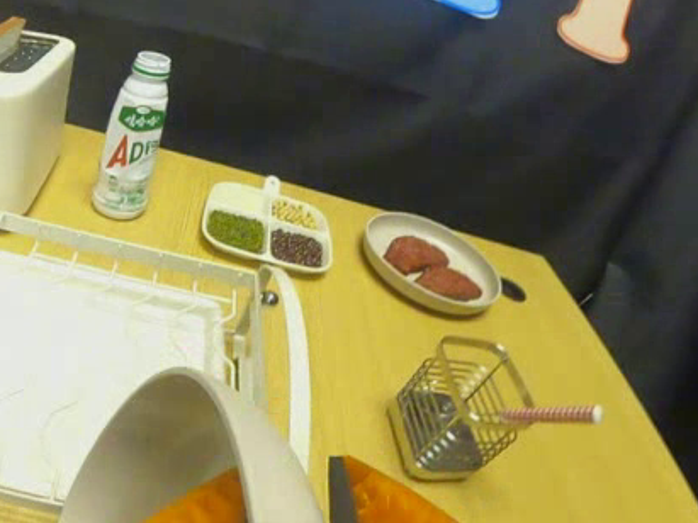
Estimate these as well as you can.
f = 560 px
farther one between the pink striped handle at (549, 415) and the divided snack tray at (267, 228): the divided snack tray
range the pink striped handle at (549, 415) to the divided snack tray at (267, 228): 394 mm
camera-to-point (119, 28) distance: 687 mm
deeper of point (574, 213) and the bottle at (135, 134): point (574, 213)
point (603, 396) or point (208, 116) in front: point (603, 396)
greater camera distance (point (287, 216), point (523, 284)): point (523, 284)
